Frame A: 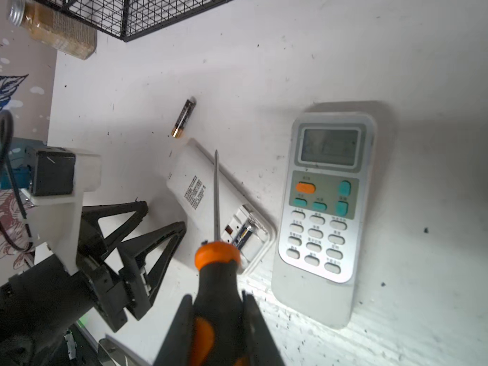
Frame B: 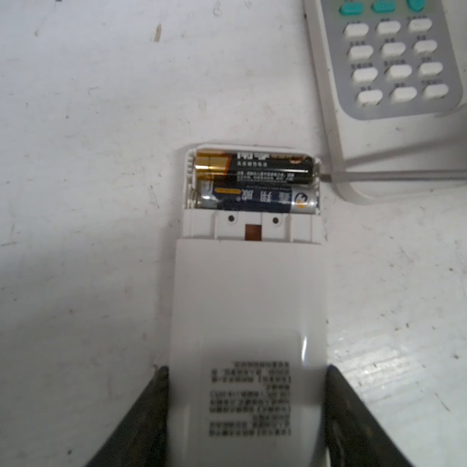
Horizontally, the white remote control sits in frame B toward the right.
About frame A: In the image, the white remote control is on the right.
